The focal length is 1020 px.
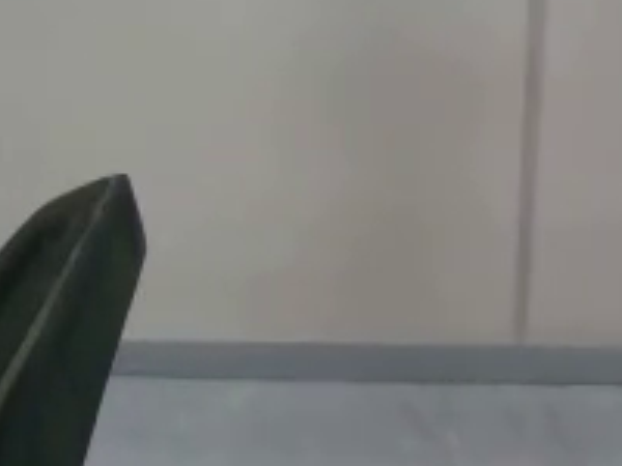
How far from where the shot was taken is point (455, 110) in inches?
25.71

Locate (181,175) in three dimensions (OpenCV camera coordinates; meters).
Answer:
(-0.086, -0.039, 0.711)

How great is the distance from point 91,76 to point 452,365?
40.1 cm

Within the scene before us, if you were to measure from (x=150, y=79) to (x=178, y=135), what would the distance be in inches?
1.73

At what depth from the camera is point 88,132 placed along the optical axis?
696 mm

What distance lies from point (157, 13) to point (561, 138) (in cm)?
26.7

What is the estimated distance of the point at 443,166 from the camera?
68.5cm

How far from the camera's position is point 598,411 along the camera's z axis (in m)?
0.859

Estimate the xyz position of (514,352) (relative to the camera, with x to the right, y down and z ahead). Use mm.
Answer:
(175, 103, 856)

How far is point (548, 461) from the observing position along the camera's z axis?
827mm

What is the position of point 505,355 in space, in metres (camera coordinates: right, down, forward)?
(0.168, 0.106, 0.865)

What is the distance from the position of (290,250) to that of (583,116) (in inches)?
9.16

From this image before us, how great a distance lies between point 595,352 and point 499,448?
0.383 feet

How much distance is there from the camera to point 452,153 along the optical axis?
67.6 centimetres

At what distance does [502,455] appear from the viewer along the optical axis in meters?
0.837

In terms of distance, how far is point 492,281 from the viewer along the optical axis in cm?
75.1

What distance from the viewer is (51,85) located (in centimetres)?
67.4

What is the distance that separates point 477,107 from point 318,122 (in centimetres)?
10.4
